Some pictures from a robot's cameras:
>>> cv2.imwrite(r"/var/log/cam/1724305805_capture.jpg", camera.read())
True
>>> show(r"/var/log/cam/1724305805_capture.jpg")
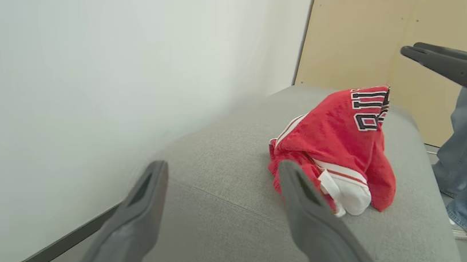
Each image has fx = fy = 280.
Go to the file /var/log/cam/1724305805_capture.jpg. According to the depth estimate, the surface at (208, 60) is 109.4 centimetres from the camera.
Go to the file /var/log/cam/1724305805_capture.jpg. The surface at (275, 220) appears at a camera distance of 43.4 centimetres.
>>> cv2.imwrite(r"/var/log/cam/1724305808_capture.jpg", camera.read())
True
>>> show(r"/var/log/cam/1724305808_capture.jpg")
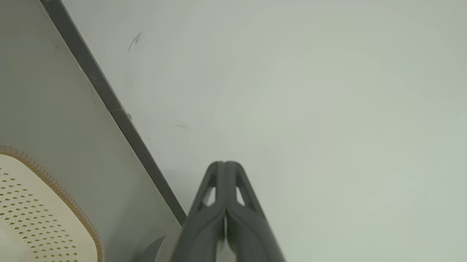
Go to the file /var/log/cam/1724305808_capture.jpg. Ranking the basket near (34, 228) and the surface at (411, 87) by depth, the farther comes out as the surface at (411, 87).
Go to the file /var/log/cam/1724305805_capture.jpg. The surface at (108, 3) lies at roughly 65.1 centimetres from the camera.
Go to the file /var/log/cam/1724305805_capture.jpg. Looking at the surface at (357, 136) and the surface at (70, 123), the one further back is the surface at (70, 123).
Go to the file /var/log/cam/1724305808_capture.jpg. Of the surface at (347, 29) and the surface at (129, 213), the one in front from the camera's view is the surface at (347, 29).
